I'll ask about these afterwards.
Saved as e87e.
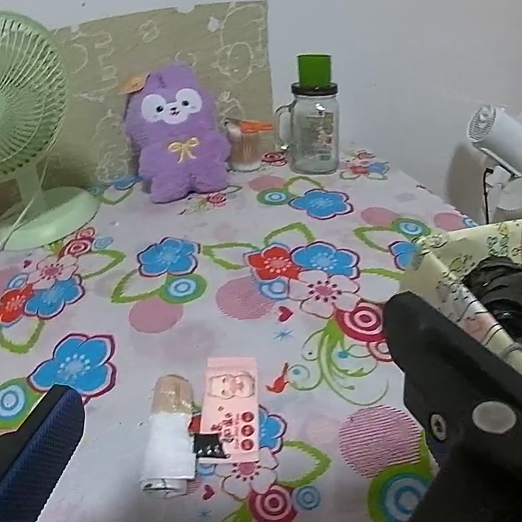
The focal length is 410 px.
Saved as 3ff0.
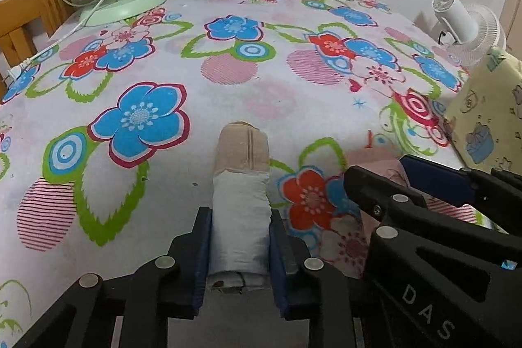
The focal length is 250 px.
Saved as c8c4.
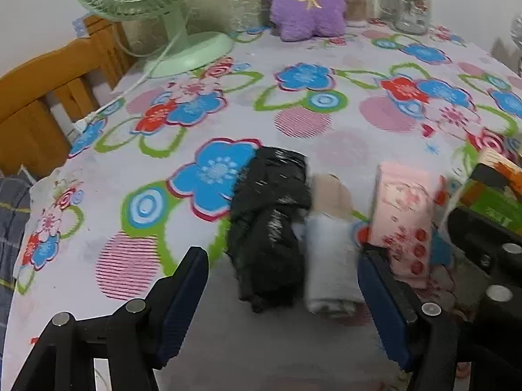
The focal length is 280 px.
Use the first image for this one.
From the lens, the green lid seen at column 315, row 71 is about 555 mm away.
